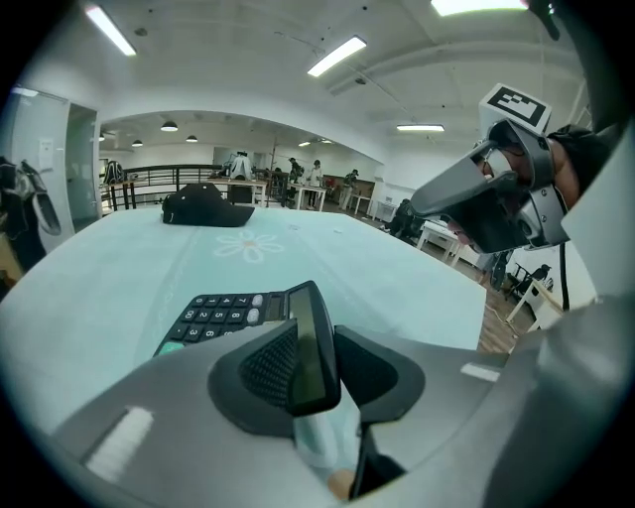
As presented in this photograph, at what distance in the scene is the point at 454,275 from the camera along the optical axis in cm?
39.9

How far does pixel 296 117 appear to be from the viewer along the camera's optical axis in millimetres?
2891

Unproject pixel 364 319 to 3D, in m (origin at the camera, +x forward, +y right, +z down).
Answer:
(0.191, 0.065, 0.094)

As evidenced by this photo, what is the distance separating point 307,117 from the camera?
9.842 feet

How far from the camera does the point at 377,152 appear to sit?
4.43 meters

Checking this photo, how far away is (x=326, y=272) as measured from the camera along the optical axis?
28.1 centimetres

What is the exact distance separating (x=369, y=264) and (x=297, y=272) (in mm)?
181

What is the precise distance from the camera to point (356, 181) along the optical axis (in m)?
5.79

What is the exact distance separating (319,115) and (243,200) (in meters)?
2.99

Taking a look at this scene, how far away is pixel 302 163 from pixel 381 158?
124.82 inches

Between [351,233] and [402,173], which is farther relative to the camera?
[402,173]

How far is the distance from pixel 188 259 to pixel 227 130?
23.703 ft

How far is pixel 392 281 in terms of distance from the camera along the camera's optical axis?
29.7 cm

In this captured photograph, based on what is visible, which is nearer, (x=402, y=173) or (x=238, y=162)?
(x=238, y=162)

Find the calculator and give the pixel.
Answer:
(213, 318)

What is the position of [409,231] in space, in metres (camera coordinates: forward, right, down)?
(3.256, 2.209, -0.486)

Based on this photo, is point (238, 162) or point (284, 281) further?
point (238, 162)

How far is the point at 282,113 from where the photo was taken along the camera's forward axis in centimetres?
271.0
